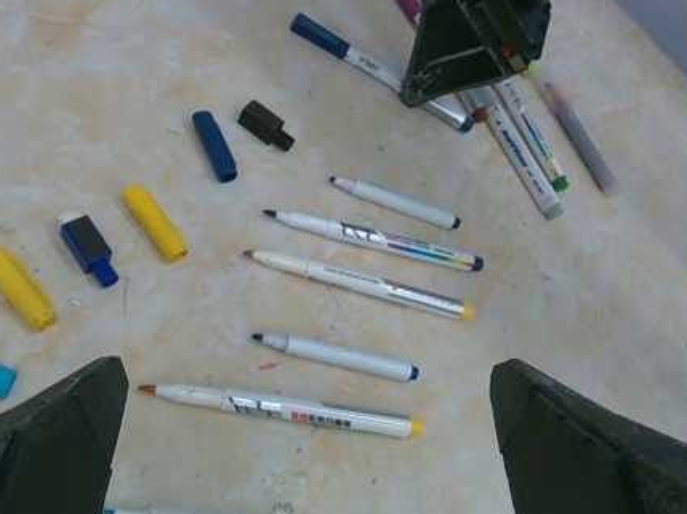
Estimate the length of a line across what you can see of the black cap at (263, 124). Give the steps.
True size ≈ 3.4 cm
Edges: (243, 109), (292, 145)
Apparent size = √((292 − 243)² + (145 − 109)²) = 61 px
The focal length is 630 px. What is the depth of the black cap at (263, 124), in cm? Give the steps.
Distance from the camera = focal length × true size ÷ apparent size = 630 × 3.4 ÷ 61 = 35.1 cm
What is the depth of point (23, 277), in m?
0.265
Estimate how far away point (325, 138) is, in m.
0.384
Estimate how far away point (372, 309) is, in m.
0.338
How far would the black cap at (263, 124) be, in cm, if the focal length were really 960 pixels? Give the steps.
Distance from the camera = focal length × true size ÷ apparent size = 960 × 3.4 ÷ 61 = 53.5 cm
